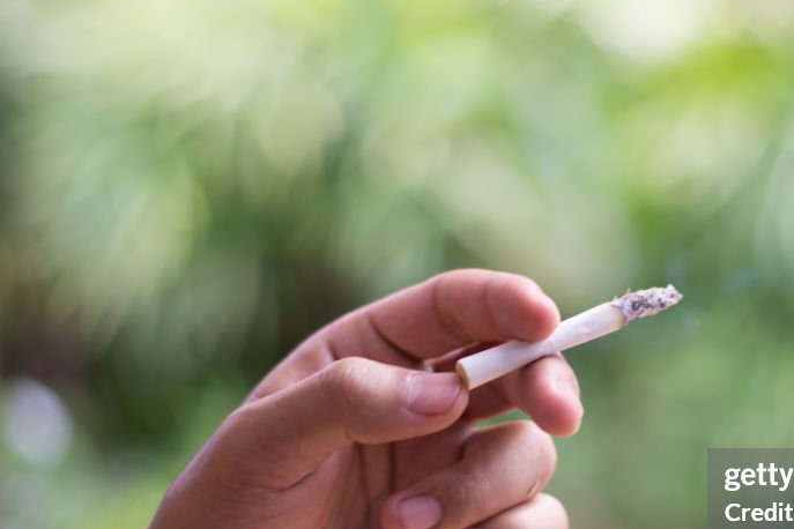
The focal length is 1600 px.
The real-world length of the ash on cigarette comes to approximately 2 cm.
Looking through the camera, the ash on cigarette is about 44 cm away.
